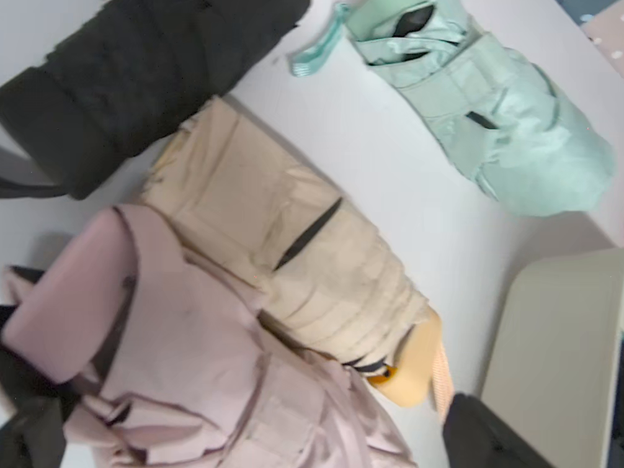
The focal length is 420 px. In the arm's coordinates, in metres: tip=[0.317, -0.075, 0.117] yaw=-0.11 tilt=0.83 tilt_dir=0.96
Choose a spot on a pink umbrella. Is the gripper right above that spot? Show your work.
Pink umbrella: pixel (182, 383)
Where the gripper would land: (188, 375)
Offset right in the image ≈ -0.002 m
Offset up in the image ≈ -0.002 m
Image right, in the arm's axes = (cos(yaw), sin(yaw)) = (cos(-0.11), sin(-0.11)) = (0.994, -0.110)
Image up, in the arm's axes = (-sin(yaw), cos(yaw)) = (0.110, 0.994)
Move = offset right × image right + offset up × image up = -0.002 × (0.994, -0.110) + (-0.002) × (0.110, 0.994) = (-0.002, -0.002) m
Target = tip + move = (0.317, -0.075) + (-0.002, -0.002) = (0.315, -0.077) m
Distance to move = √((-0.002)² + (-0.002)²) = 0.003 m
Lined up (within 0.02 m)? 0.003 < 0.02, so yes
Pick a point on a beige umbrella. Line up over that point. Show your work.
Beige umbrella: pixel (285, 234)
Where the gripper would land: (188, 375)
Offset right in the image ≈ 0.047 m
Offset up in the image ≈ 0.046 m
Image right, in the arm's axes = (cos(yaw), sin(yaw)) = (cos(-0.11), sin(-0.11)) = (0.994, -0.110)
Image up, in the arm's axes = (-sin(yaw), cos(yaw)) = (0.110, 0.994)
Move = offset right × image right + offset up × image up = 0.047 × (0.994, -0.110) + 0.046 × (0.110, 0.994) = (0.052, 0.041) m
Target = tip + move = (0.317, -0.075) + (0.052, 0.041) = (0.369, -0.034) m
Distance to move = √(0.052² + 0.041²) = 0.066 m
Already lined up (within 0.02 m)? 0.066 ≥ 0.02, so no
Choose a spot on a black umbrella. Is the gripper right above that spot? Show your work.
Black umbrella: pixel (149, 59)
Where the gripper would land: (188, 375)
Offset right in the image ≈ -0.013 m
Offset up in the image ≈ 0.115 m
Image right, in the arm's axes = (cos(yaw), sin(yaw)) = (cos(-0.11), sin(-0.11)) = (0.994, -0.110)
Image up, in the arm's axes = (-sin(yaw), cos(yaw)) = (0.110, 0.994)
Move = offset right × image right + offset up × image up = -0.013 × (0.994, -0.110) + 0.115 × (0.110, 0.994) = (0.000, 0.116) m
Target = tip + move = (0.317, -0.075) + (0.000, 0.116) = (0.317, 0.041) m
Distance to move = √(0.000² + 0.116²) = 0.116 m
Lined up (within 0.02 m)? 0.116 ≥ 0.02, so no
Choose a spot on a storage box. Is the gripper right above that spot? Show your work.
Storage box: pixel (569, 330)
Where the gripper would land: (188, 375)
Offset right in the image ≈ 0.222 m
Offset up in the image ≈ 0.002 m
Image right, in the arm's axes = (cos(yaw), sin(yaw)) = (cos(-0.11), sin(-0.11)) = (0.994, -0.110)
Image up, in the arm's axes = (-sin(yaw), cos(yaw)) = (0.110, 0.994)
Move = offset right × image right + offset up × image up = 0.222 × (0.994, -0.110) + 0.002 × (0.110, 0.994) = (0.221, -0.022) m
Target = tip + move = (0.317, -0.075) + (0.221, -0.022) = (0.538, -0.097) m
Distance to move = √(0.221² + (-0.022)²) = 0.222 m
Lined up (within 0.02 m)? 0.222 ≥ 0.02, so no
